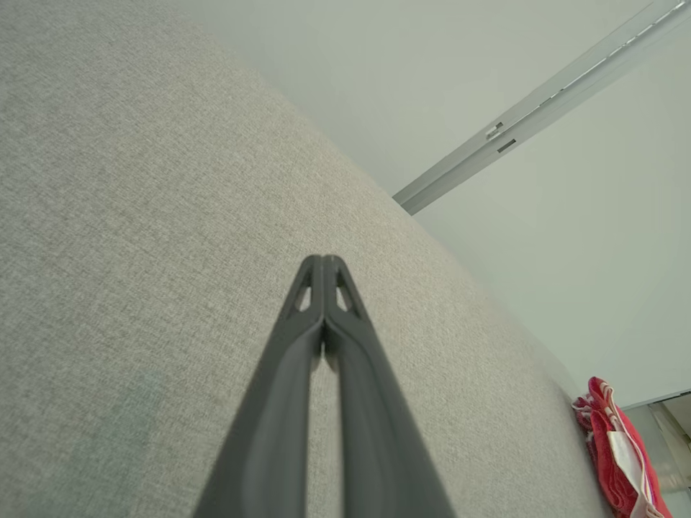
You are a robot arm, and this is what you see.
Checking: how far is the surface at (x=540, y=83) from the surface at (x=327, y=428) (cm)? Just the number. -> 68.0
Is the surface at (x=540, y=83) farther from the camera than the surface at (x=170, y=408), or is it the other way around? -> surface at (x=540, y=83)
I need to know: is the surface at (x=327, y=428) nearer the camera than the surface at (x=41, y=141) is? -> no
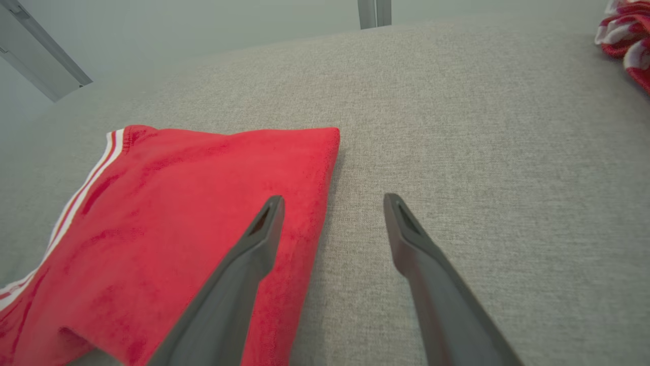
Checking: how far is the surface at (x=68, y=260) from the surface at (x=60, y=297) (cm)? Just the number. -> 2.6
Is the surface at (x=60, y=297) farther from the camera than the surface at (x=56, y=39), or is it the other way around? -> surface at (x=56, y=39)
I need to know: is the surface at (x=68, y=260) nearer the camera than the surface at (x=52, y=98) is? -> yes
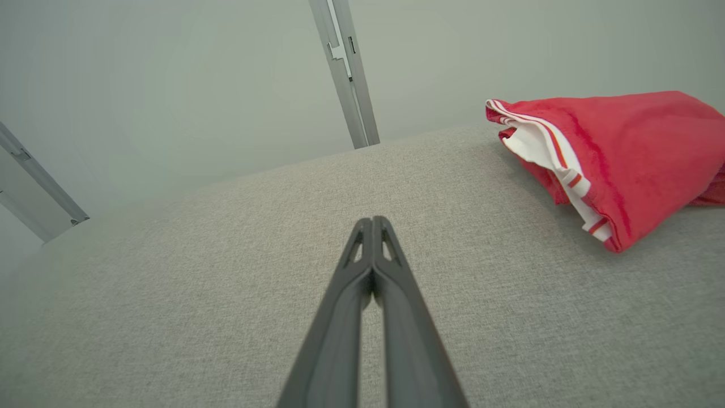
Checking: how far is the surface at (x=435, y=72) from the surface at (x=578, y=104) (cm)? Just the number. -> 46.0
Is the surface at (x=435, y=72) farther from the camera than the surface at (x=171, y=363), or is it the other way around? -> surface at (x=435, y=72)
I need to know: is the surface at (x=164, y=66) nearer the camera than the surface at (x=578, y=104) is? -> no
